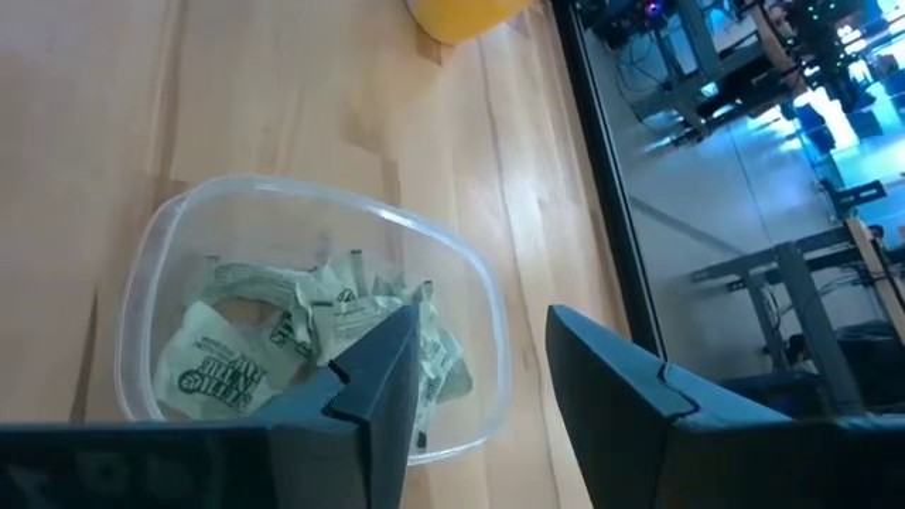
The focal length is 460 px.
From the end effector fingertips to the pale green sachet @ [212, 382] it is 109 mm.
The container @ [275, 221] lies to the gripper's left.
The forward distance from the fingertips along the approach axis to the container @ [275, 221] is 102 mm.
